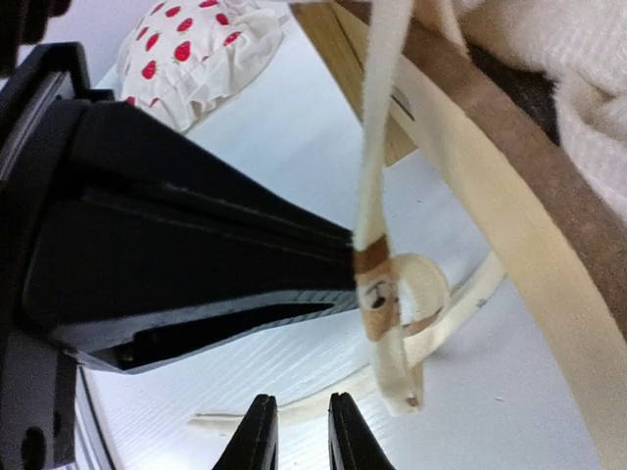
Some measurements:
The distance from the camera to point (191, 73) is 231 millimetres.
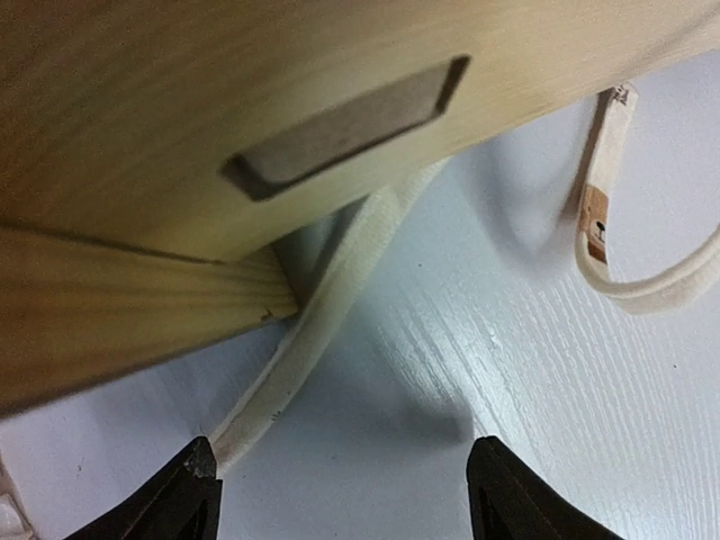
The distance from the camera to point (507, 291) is 102 millimetres.
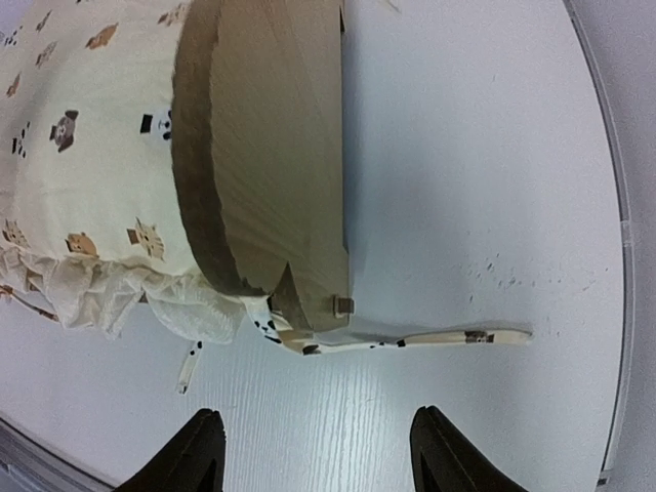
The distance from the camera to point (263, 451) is 289 millimetres.
